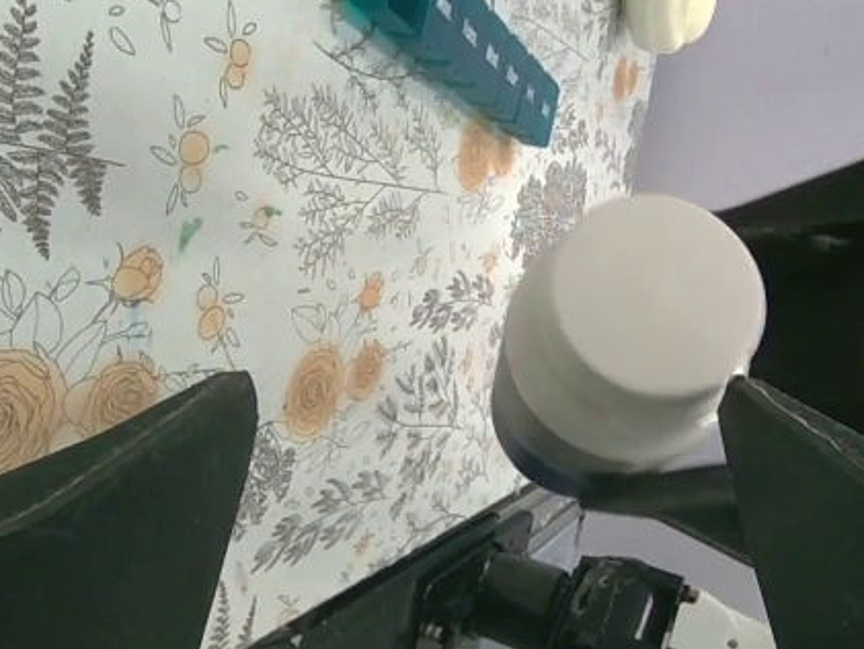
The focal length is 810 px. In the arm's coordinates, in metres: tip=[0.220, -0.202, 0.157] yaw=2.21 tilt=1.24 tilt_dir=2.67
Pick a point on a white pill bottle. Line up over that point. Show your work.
White pill bottle: pixel (637, 319)
Spot straight below the gripper: (487, 394)
Error right in the image ≈ 0.008 m
Error up in the image ≈ 0.017 m
Image right, in the arm's axes = (cos(yaw), sin(yaw)) = (cos(2.21), sin(2.21)) = (-0.597, 0.803)
Image up, in the arm's axes = (-sin(yaw), cos(yaw)) = (-0.803, -0.597)
Move = error right · image right + error up · image up = 0.008 · (-0.597, 0.803) + 0.017 · (-0.803, -0.597) = (-0.018, -0.004) m
Goal = tip + move = (0.220, -0.202) + (-0.018, -0.004) = (0.202, -0.206) m
Distance to move = √((-0.018)² + (-0.004)²) = 0.018 m
Already lined up (within 0.02 m)? 0.018 < 0.02, so yes
